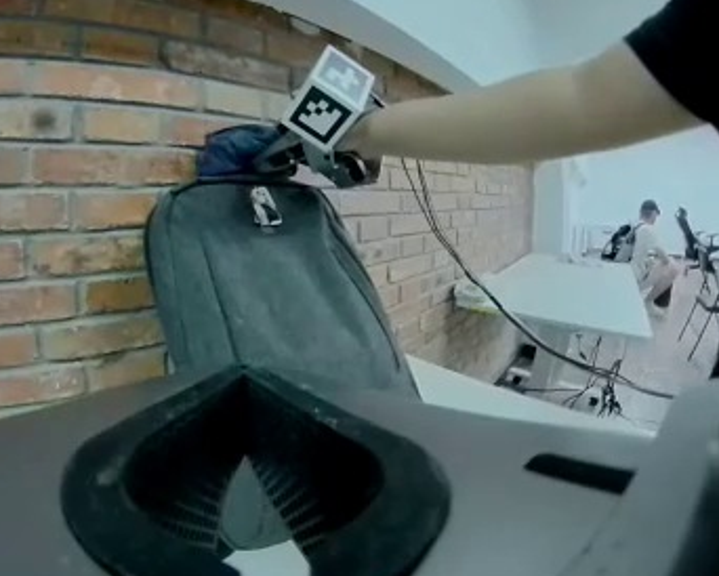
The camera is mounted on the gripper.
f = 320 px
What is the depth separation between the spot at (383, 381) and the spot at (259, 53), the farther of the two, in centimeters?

6.7 cm

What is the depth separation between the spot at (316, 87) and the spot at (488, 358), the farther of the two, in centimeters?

146.0 cm

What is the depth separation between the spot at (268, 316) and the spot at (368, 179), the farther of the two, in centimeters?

9.3 cm

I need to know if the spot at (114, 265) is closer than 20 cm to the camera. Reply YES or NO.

NO

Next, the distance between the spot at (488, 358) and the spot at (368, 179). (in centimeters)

156.4 cm

